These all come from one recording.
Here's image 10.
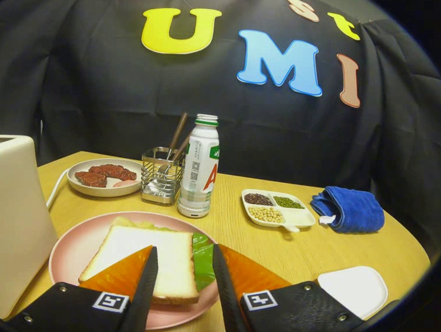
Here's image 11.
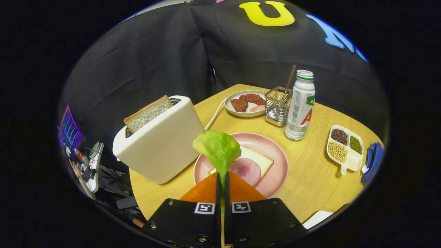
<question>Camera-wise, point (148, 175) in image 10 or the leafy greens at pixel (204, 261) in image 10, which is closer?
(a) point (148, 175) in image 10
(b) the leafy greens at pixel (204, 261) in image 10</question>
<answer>(b) the leafy greens at pixel (204, 261) in image 10</answer>
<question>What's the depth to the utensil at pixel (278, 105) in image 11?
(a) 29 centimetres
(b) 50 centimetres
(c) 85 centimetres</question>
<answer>(a) 29 centimetres</answer>
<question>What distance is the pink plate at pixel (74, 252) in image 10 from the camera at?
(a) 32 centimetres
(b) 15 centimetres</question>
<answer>(b) 15 centimetres</answer>
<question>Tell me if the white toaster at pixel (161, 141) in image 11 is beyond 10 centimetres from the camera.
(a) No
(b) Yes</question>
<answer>(b) Yes</answer>
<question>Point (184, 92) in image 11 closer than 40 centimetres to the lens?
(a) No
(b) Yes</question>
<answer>(a) No</answer>
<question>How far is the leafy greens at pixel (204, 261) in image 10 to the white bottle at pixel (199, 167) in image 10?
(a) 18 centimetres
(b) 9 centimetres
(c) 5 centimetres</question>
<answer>(a) 18 centimetres</answer>
